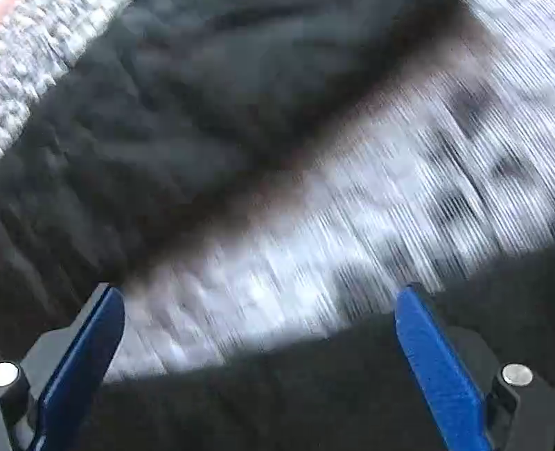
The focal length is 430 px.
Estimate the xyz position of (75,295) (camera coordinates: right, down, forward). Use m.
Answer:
(-0.141, 0.052, 0.274)

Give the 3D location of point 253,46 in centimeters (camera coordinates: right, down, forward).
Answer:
(-1.4, -10.5, 23.6)

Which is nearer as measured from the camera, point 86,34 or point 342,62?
point 342,62

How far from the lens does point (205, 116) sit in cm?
24.3

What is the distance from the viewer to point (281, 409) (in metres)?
0.20

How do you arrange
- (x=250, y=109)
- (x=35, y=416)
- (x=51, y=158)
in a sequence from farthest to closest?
(x=51, y=158), (x=250, y=109), (x=35, y=416)

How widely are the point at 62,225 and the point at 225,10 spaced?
0.20 meters

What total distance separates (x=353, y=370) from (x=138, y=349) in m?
0.14

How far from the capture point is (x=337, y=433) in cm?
18.3

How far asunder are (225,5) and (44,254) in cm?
22.9

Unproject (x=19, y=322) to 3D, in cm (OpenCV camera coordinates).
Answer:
(-21.3, 8.6, 30.3)

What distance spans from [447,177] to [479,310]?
63mm

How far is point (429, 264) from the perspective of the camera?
0.19 m

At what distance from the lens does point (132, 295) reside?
0.26m

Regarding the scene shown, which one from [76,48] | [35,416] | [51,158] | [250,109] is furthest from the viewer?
[76,48]

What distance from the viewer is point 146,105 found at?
26.8cm

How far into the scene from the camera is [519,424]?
0.06 meters

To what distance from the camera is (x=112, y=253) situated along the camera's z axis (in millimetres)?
261

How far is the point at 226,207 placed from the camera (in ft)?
0.79

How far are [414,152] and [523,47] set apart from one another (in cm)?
8.2

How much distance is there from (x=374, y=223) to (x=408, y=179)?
27mm

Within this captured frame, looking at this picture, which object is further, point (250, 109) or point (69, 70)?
point (69, 70)

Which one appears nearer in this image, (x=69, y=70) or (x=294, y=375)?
(x=294, y=375)
